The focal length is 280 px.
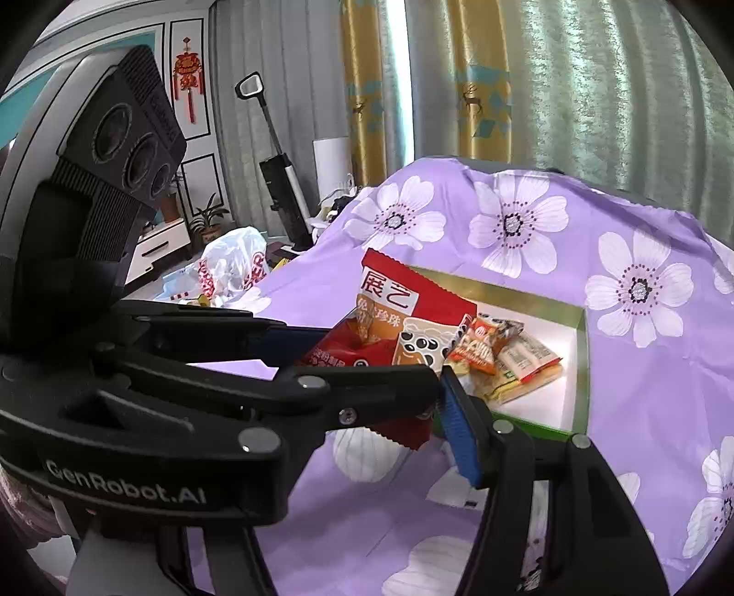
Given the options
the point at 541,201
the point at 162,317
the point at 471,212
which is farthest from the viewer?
the point at 471,212

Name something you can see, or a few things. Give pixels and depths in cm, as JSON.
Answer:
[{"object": "plastic bag", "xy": [234, 271], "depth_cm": 79.4}, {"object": "box", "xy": [581, 367], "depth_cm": 23.3}, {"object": "upright vacuum", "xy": [285, 202], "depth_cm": 131.7}, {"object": "white wrapper", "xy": [459, 491], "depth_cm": 16.6}]

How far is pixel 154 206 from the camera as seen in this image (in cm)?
8.6

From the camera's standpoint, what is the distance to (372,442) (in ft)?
0.823

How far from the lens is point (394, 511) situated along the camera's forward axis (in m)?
0.187

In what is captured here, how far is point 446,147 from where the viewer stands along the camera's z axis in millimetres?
945

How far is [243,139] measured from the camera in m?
1.653

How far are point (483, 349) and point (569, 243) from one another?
348 mm

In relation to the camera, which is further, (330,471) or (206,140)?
(206,140)

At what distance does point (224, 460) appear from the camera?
0.032 metres

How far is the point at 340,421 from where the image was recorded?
2.56 inches

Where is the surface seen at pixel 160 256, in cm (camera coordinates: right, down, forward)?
(-149.8, -31.5, 161.3)

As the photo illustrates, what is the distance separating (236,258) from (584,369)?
0.867 meters

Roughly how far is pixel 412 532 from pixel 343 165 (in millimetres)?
1216

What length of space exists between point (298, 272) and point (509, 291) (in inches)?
15.41

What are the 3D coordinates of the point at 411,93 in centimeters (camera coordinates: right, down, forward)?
(16.1, -77.6, 84.3)

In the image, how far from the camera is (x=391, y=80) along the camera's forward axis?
33.23 inches

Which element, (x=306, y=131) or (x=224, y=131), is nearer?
(x=306, y=131)
